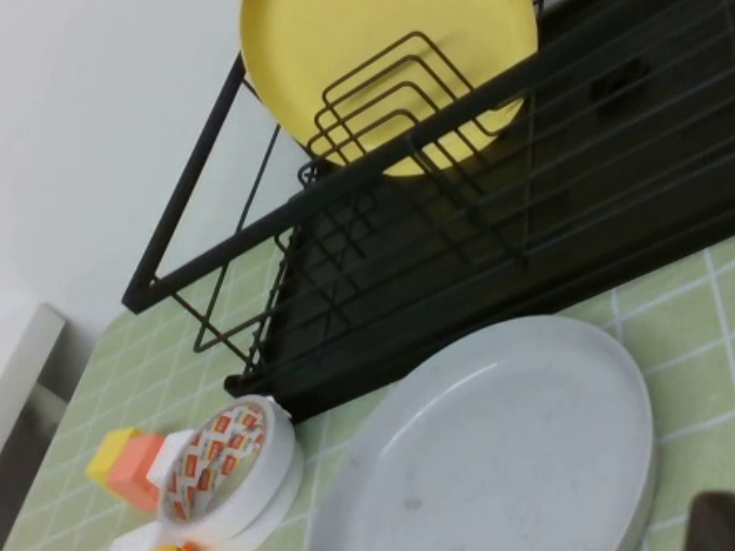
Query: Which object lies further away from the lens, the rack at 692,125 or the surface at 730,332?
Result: the rack at 692,125
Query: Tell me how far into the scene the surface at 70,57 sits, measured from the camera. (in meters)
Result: 0.822 m
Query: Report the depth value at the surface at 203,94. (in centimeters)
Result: 84.0 cm
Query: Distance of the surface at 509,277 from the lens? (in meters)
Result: 0.547 m
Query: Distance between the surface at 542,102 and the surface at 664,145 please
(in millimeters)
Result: 133 mm
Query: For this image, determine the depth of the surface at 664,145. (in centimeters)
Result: 53.9 cm
